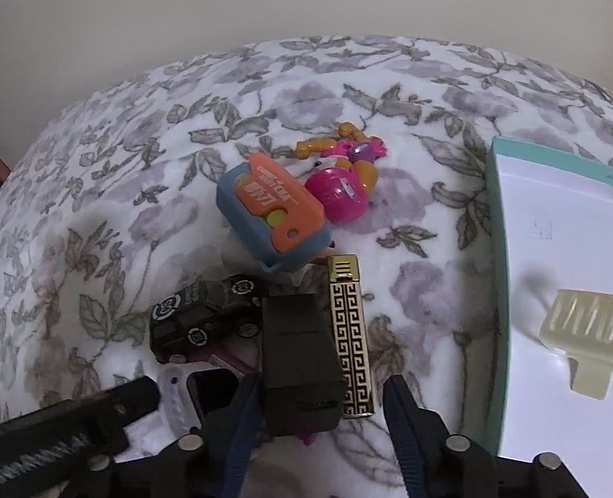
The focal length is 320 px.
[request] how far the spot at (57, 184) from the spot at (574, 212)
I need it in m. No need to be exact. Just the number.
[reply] 0.56
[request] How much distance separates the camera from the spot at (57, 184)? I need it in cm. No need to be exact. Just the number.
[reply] 34
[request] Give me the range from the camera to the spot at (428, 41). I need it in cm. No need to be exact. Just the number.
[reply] 32
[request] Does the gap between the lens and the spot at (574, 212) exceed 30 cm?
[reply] Nope.
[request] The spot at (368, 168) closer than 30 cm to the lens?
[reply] Yep.
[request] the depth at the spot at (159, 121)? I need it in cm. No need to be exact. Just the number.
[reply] 33
